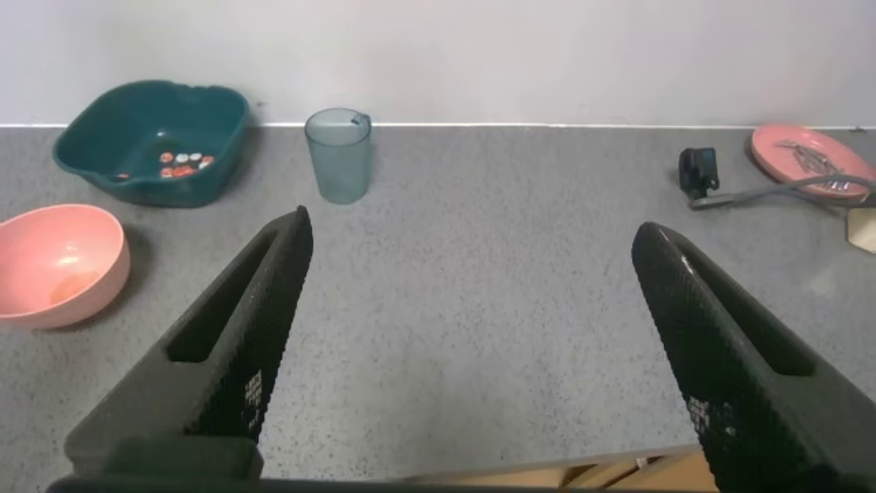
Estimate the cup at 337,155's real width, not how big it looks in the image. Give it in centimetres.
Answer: About 7.7 centimetres across.
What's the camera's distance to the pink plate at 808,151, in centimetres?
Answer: It's roughly 80.5 centimetres from the lens.
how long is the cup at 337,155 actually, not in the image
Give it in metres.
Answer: Approximately 0.128 metres.
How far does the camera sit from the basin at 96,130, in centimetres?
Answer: Depth: 59.7 centimetres.
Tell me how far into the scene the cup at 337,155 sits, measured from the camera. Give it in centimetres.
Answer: Approximately 55.9 centimetres.
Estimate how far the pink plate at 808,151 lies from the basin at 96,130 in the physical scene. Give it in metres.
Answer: 1.163 metres
